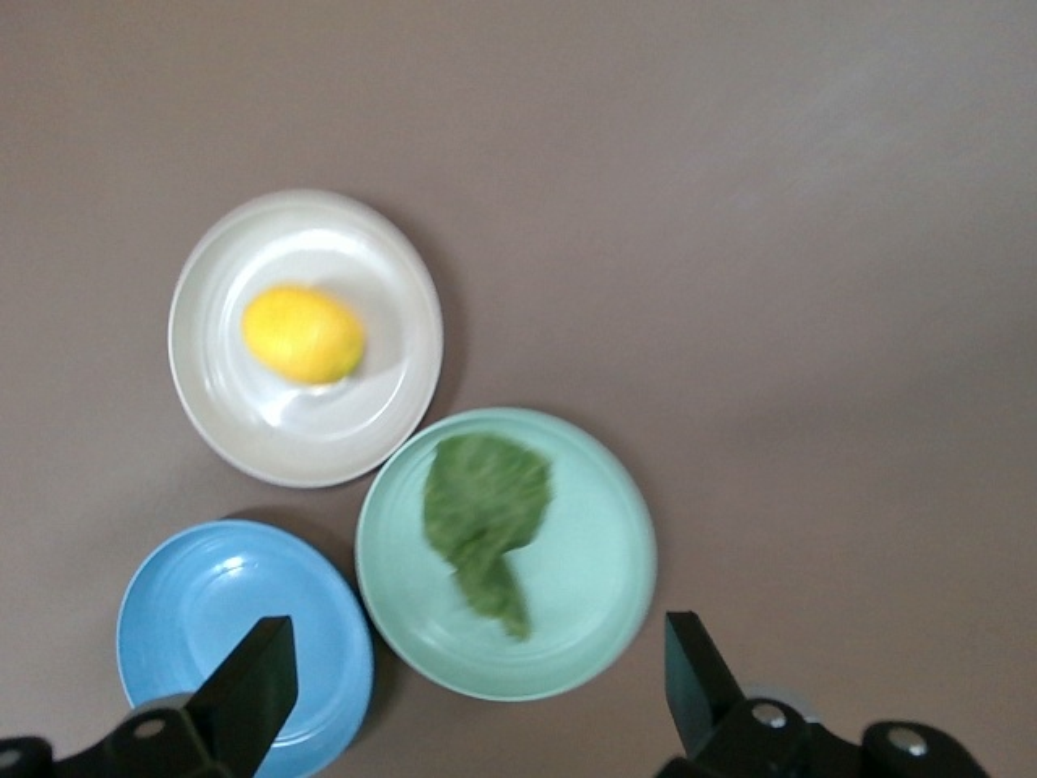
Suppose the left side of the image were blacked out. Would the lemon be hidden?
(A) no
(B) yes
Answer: (B) yes
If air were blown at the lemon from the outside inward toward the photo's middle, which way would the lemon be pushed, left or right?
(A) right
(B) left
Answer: (A) right
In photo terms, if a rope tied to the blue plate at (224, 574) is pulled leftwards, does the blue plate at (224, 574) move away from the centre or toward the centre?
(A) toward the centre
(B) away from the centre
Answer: (B) away from the centre
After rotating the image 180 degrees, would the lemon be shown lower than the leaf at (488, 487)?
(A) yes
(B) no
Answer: (A) yes
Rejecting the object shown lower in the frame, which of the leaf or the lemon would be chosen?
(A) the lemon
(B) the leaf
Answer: (A) the lemon
